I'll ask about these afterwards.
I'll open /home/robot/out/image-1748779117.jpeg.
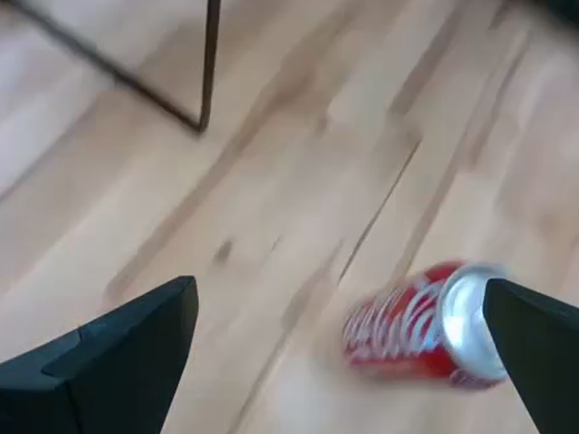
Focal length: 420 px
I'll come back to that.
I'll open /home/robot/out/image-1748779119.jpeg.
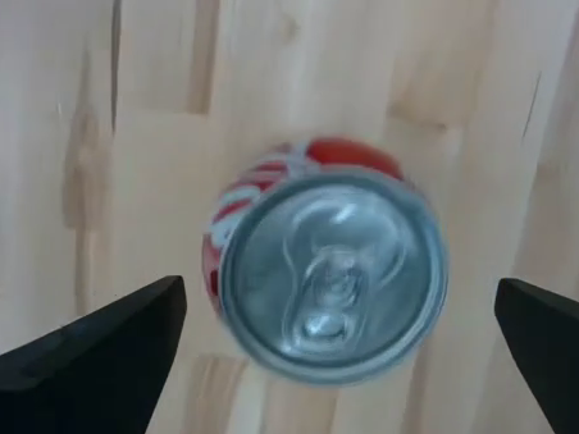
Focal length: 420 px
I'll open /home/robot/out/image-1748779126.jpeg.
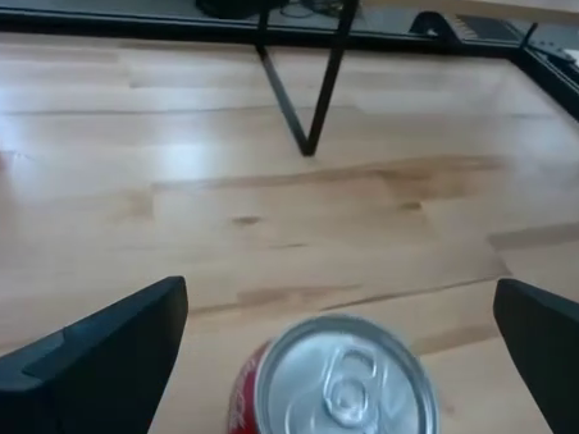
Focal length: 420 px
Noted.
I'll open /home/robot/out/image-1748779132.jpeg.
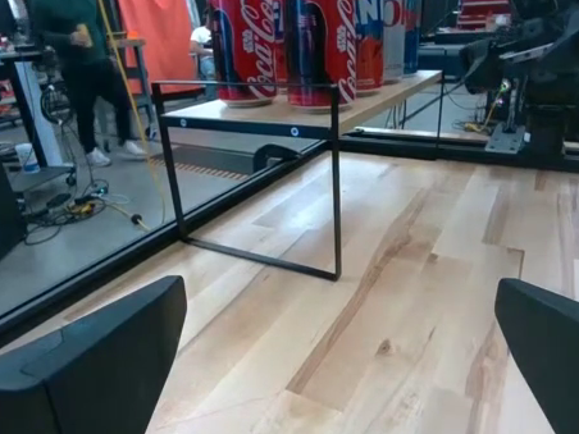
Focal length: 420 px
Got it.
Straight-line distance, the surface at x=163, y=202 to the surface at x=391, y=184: 249.9 cm.
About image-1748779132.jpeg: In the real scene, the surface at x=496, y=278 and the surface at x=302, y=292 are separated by 18.2 cm, point to point.
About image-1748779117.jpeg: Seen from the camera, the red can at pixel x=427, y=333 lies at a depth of 19.5 cm.
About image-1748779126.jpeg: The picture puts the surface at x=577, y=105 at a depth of 54.2 cm.
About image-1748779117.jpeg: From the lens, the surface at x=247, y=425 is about 27.5 cm away.
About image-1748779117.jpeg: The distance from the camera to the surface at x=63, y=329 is 27.7 cm.
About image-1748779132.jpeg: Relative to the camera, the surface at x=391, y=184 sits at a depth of 61.1 cm.
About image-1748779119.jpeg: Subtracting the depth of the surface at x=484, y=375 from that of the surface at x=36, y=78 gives -4.6 cm.
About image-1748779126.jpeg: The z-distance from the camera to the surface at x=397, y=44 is 56.6 cm.
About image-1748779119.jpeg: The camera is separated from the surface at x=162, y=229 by 21.8 cm.
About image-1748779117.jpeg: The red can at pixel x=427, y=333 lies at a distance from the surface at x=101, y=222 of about 23.5 cm.
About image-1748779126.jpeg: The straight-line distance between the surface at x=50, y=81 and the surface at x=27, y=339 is 27.3 cm.
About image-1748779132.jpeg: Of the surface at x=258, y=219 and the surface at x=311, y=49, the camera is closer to the surface at x=311, y=49.
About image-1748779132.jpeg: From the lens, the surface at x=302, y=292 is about 38.8 cm away.
